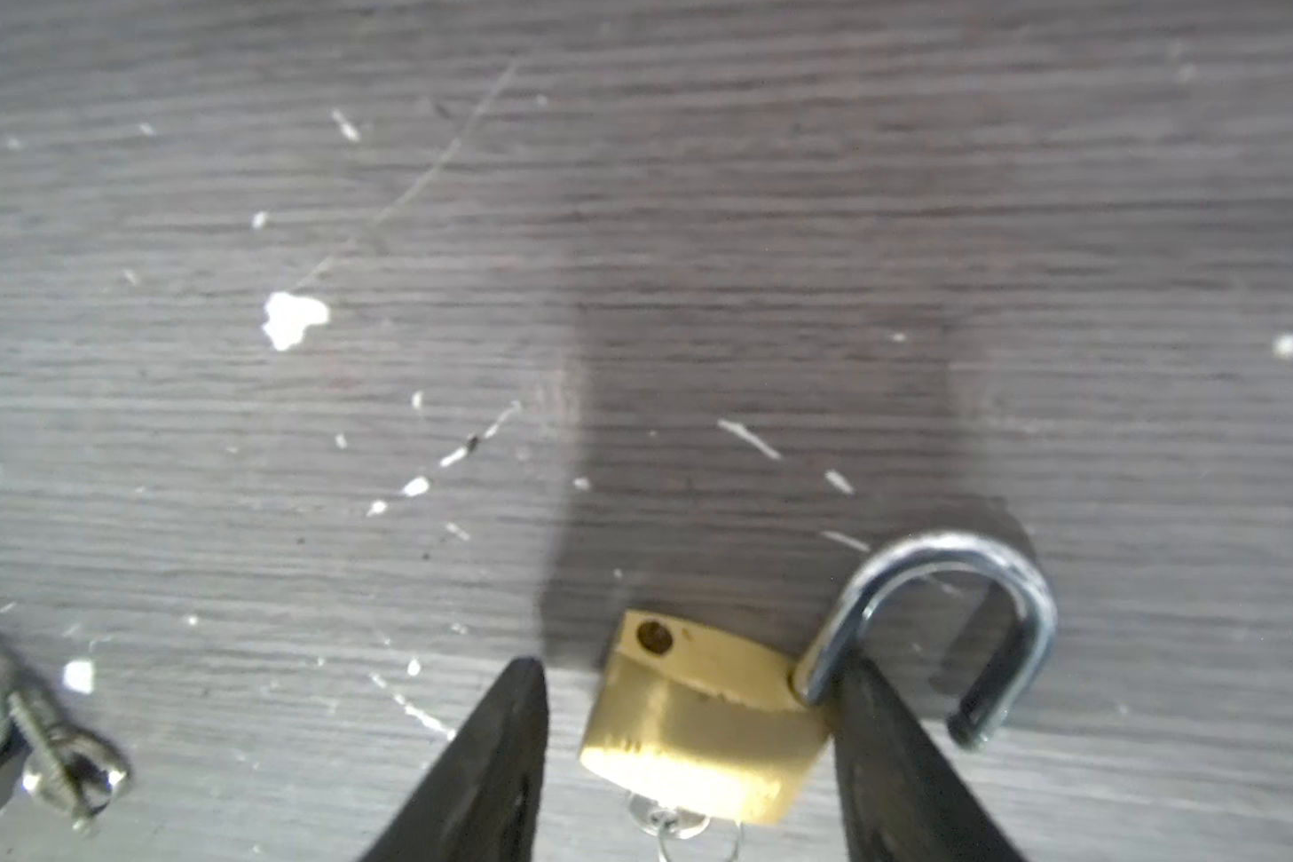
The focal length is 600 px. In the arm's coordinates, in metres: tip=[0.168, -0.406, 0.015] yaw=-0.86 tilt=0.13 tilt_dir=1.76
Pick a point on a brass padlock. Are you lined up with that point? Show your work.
Brass padlock: pixel (692, 723)
Spot straight below the gripper: (677, 699)
Gap right in the picture ≈ 0.003 m
Gap up in the picture ≈ 0.004 m
Picture right, in the arm's axes = (cos(yaw), sin(yaw)) = (cos(-0.86), sin(-0.86)) = (0.652, -0.758)
Picture up, in the arm's axes = (-sin(yaw), cos(yaw)) = (0.758, 0.652)
Move = gap right * picture right + gap up * picture up = 0.003 * (0.652, -0.758) + 0.004 * (0.758, 0.652) = (0.005, 0.000) m
Goal = tip + move = (0.168, -0.406) + (0.005, 0.000) = (0.173, -0.406) m
Length of the move = sqrt(0.005^2 + 0.000^2) = 0.005 m
Lined up (within 0.02 m)? 0.005 < 0.02, so yes
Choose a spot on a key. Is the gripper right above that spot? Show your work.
Key: pixel (45, 747)
Spot straight below the gripper: (677, 699)
Gap right in the picture ≈ -0.135 m
Gap up in the picture ≈ -0.039 m
Picture right, in the arm's axes = (cos(yaw), sin(yaw)) = (cos(-0.86), sin(-0.86)) = (0.652, -0.758)
Picture up, in the arm's axes = (-sin(yaw), cos(yaw)) = (0.758, 0.652)
Move = gap right * picture right + gap up * picture up = -0.135 * (0.652, -0.758) + (-0.039) * (0.758, 0.652) = (-0.118, 0.077) m
Goal = tip + move = (0.168, -0.406) + (-0.118, 0.077) = (0.050, -0.329) m
Length of the move = sqrt((-0.118)^2 + 0.077^2) = 0.141 m
Lined up (within 0.02 m)? 0.141 >= 0.02, so no
